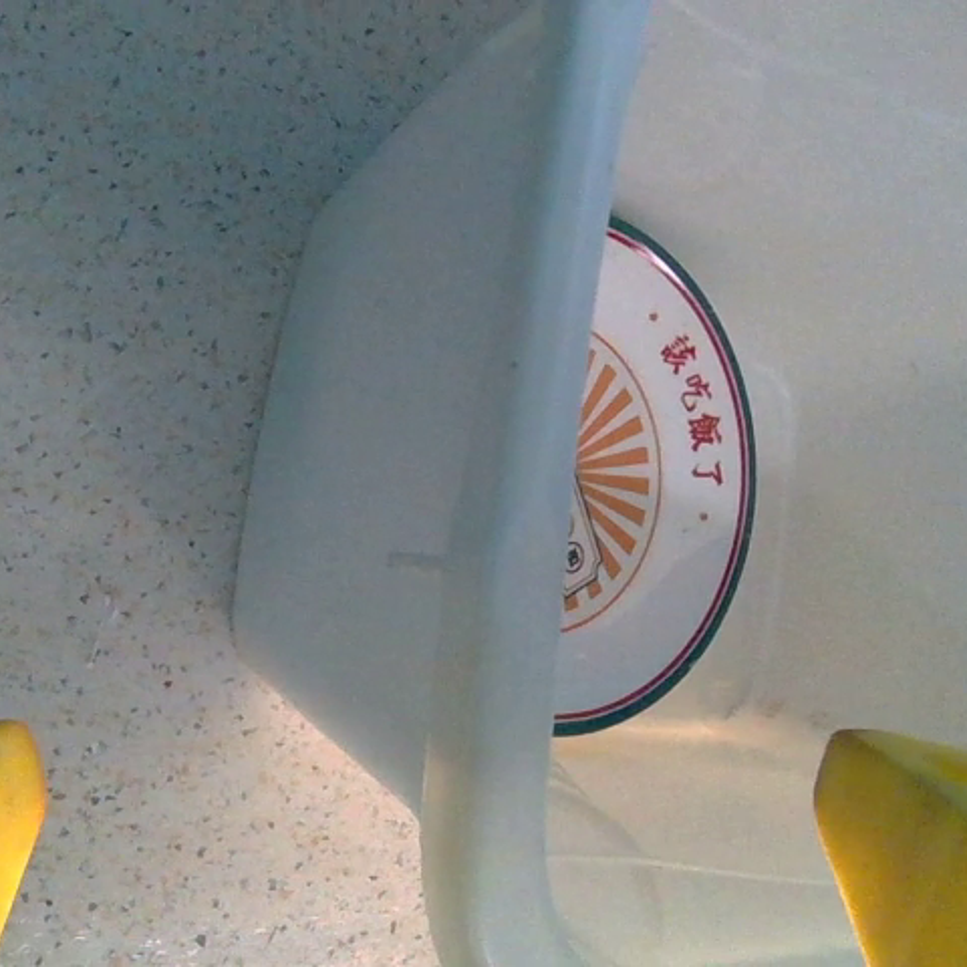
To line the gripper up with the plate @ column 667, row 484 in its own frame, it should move 9.6 centimeters to the right and 7.0 centimeters down.
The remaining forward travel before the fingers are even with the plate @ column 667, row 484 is 21.2 centimeters.
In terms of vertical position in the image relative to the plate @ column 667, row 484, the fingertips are further down.
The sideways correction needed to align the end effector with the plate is 9.6 centimeters to the right.
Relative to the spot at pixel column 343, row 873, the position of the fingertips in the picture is higher.
